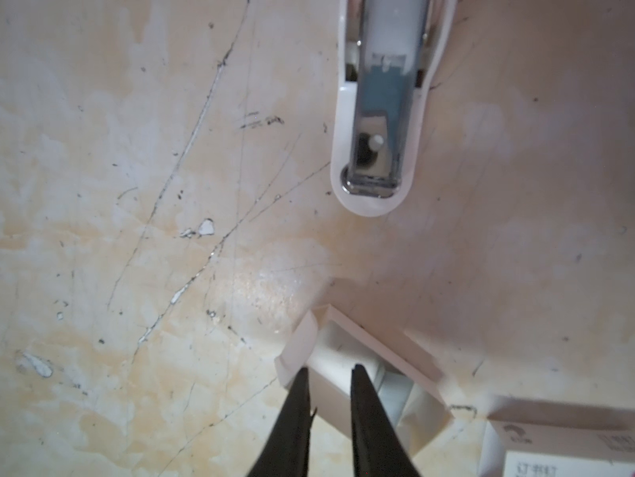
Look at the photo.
**Question:** Between the tabletop at pixel column 65, row 207 and the stapler at pixel column 381, row 94, what's the distance (centimetres)? Leave out the unit.
**Answer:** 13.5

**Question:** distance from camera to the tabletop at pixel column 65, row 207 (centimetres)? Leave out the unit.
**Answer:** 11.8

**Question:** What's the z-distance of the stapler at pixel column 381, row 94 from the camera (centimetres)? Leave out the unit.
**Answer:** 7.2

